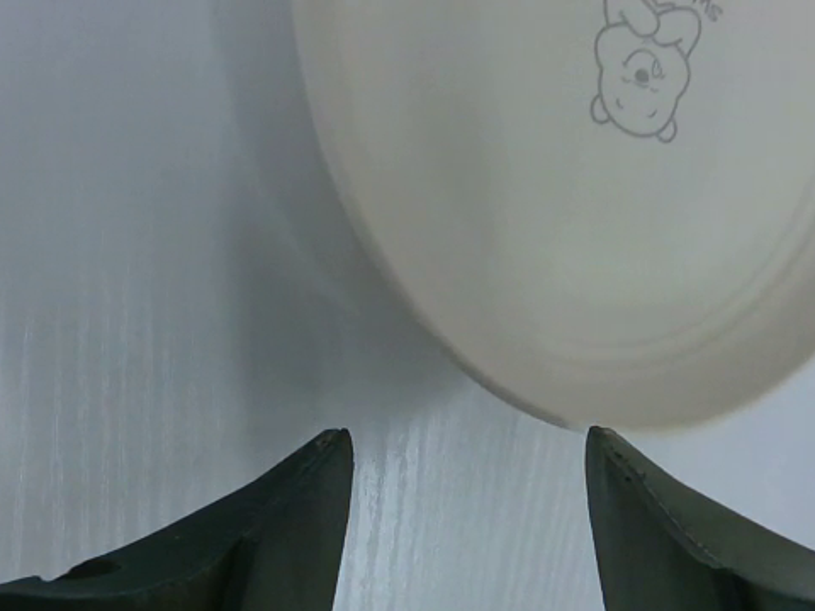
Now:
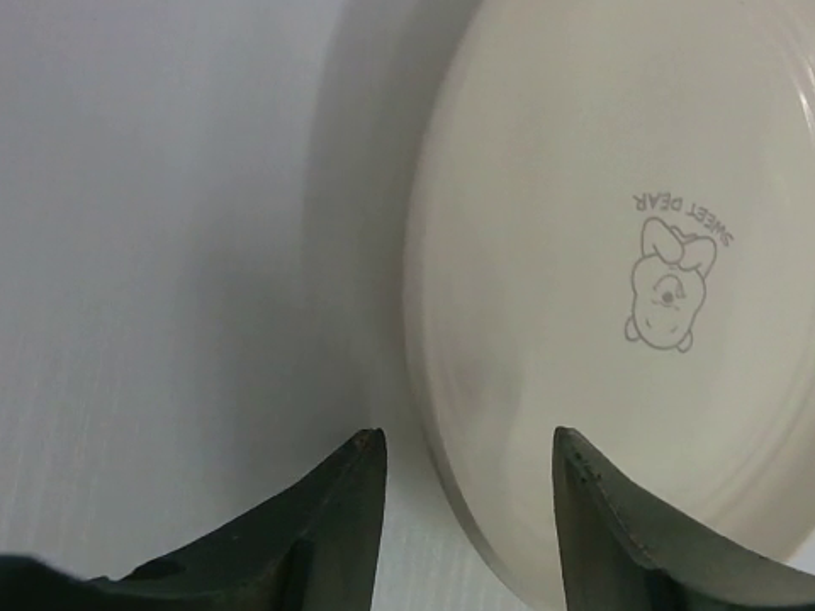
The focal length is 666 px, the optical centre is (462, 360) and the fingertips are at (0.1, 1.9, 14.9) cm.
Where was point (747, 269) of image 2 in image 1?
[741, 47]
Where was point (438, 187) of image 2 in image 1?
out of view
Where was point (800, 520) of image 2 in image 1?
out of view
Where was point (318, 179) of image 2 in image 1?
out of view
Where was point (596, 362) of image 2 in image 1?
[560, 144]
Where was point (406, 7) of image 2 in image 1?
out of view
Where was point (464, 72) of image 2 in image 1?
out of view
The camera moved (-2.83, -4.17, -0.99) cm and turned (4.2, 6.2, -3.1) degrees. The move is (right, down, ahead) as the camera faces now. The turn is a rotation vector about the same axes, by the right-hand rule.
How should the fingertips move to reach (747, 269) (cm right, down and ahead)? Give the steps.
In image 1: (741, 47)
Lens distortion: small
With the camera's turn undone = (741, 47) rotated by (-4.2, -6.2, 3.1) degrees = (667, 128)
Disparity in y = 128 - 269 = -141 px
Pixels from centre = 128 - 360 = -232 px
Depth = (focal length × move down - pixels from centre × move ahead) / disparity = (666 × (-4.17) - (-232) × (-0.99)) / (-141) = (-2777.22 - 229.68) / (-141) = -3006.9 / (-141) = 21.3 cm
Right of the camera = (x - centre x) × depth / focal length = (747 - 462) × 21.3 / 666 = 9.1 cm
Down from the camera = (y - centre y) × depth / focal length = (269 - 360) × 21.3 / 666 = -2.9 cm
Offset = (right, down, depth) - fingertips = (9.1, -2.9, 21.3) - (0.1, 1.9, 14.9) = (9.0, -4.8, 6.4) cm
Between the fingers? no
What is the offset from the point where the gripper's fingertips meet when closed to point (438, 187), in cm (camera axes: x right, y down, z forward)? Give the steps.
In image 1: out of view, so can't triangulate
Depth ≈ 14.4 cm
Right of the camera = (x - centre x) × depth / focal length = (438 - 462) × 14.4 / 666 = -0.5 cm
Down from the camera = (y - centre y) × depth / focal length = (187 - 360) × 14.4 / 666 = -3.7 cm
Offset = (right, down, depth) - fingertips = (-0.5, -3.7, 14.4) - (0.1, 1.9, 14.9) = (-0.6, -5.6, -0.5) cm
Between the fingers? no
